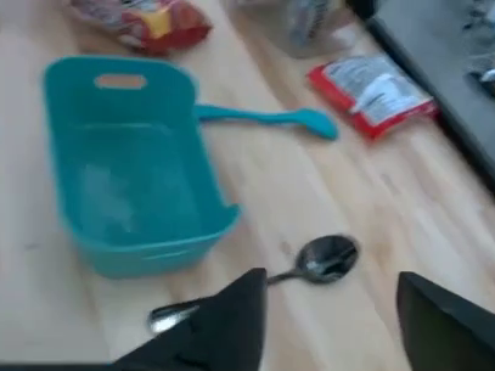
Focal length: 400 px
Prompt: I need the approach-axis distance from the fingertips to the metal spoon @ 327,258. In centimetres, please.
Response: about 19.1 cm

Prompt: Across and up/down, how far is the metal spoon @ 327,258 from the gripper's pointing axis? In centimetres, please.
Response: 1.4 cm right, 8.5 cm down

